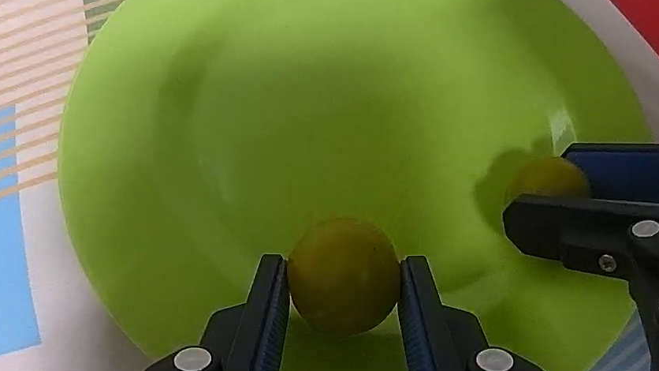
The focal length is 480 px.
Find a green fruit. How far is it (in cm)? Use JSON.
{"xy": [341, 271], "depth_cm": 10.9}
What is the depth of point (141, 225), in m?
0.13
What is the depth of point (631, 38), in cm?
23.3
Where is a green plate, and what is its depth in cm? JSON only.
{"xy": [307, 72], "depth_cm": 18.3}
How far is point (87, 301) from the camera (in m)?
0.13
